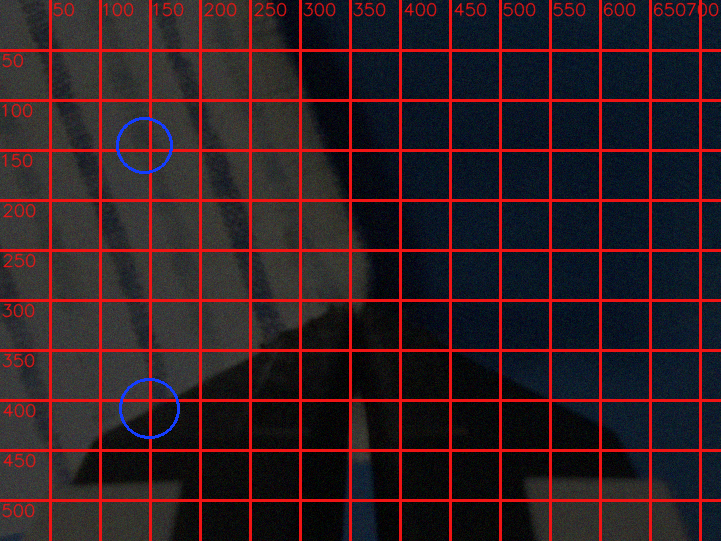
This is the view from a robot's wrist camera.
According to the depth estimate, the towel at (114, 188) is 17 cm from the camera.
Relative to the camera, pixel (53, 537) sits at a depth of 7 cm.
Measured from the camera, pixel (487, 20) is 16 cm away.
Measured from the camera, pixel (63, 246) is 17 cm away.
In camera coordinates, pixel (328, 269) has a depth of 17 cm.
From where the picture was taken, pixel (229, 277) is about 17 cm away.
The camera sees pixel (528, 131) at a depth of 16 cm.
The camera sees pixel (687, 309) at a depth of 16 cm.
